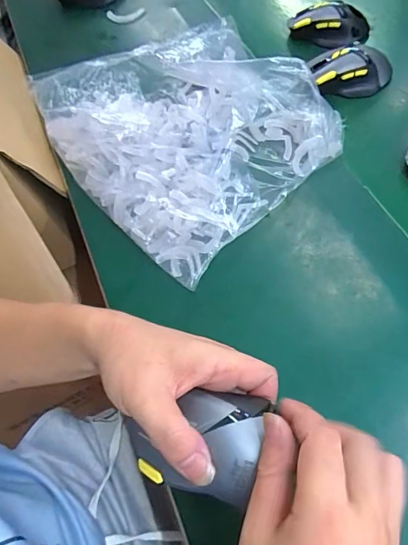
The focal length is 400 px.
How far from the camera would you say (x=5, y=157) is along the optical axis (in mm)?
487

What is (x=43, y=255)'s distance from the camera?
0.465 metres

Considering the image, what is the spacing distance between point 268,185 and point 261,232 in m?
0.061

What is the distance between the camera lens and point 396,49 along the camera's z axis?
0.587m

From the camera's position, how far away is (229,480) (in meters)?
0.237

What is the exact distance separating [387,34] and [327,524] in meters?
0.700

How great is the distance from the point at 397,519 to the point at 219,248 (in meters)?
0.284

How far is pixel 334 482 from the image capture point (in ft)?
0.609

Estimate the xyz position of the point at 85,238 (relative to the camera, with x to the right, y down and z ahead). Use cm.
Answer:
(-12.1, -3.7, 48.2)

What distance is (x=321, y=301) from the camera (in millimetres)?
386

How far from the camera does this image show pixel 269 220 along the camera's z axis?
428 mm

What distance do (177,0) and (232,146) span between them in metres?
0.392

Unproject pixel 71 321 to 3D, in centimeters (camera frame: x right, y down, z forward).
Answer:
(-9.0, 3.7, 31.7)

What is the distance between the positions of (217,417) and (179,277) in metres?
0.186

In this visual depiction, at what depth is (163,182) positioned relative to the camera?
0.478 m

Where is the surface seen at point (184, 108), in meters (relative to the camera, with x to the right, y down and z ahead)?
(-0.014, -0.203, 0.518)

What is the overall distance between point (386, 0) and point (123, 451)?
0.788 meters

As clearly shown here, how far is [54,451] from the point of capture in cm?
46.6
